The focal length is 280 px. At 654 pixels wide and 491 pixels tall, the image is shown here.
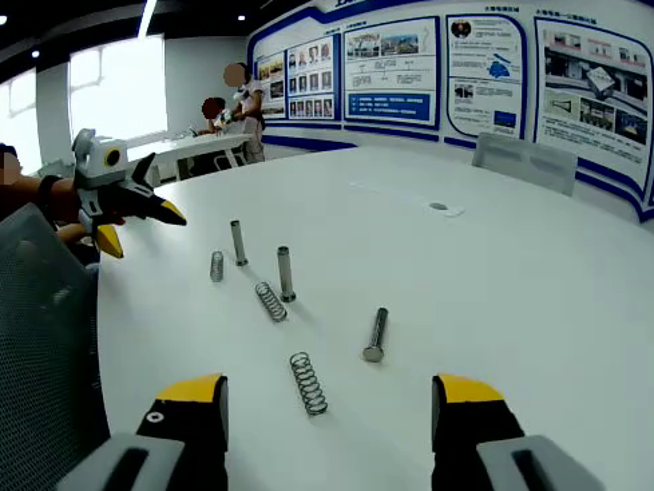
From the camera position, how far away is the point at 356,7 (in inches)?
84.36

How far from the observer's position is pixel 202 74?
3686 mm

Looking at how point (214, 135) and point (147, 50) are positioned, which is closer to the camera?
point (214, 135)

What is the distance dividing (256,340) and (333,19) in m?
3.417

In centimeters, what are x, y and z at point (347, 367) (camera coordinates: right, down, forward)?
(1.6, 9.7, 21.0)

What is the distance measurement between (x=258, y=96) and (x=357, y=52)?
1106mm

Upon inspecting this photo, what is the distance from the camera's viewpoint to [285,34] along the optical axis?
3103 millimetres

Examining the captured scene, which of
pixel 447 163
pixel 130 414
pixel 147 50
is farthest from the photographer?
pixel 147 50

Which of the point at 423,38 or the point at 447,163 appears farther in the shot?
the point at 423,38

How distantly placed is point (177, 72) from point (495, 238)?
4.840 metres

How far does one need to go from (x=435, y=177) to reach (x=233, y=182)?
0.569 metres

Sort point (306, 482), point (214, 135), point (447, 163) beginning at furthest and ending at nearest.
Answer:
point (214, 135) > point (447, 163) > point (306, 482)

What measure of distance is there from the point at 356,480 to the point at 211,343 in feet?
0.555

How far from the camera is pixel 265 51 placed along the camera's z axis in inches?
140.76

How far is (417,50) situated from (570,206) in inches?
80.28

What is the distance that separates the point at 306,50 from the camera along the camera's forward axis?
291.8 centimetres

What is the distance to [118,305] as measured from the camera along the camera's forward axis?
0.880 ft

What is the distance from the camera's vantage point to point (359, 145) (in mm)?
2856

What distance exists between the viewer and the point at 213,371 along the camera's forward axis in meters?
0.203

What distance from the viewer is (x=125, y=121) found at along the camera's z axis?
10.309ft

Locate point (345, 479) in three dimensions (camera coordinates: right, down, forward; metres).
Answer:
(0.011, 0.141, 0.127)

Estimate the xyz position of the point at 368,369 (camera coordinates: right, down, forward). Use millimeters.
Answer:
(32, 98, 206)

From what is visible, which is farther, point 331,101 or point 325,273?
point 331,101
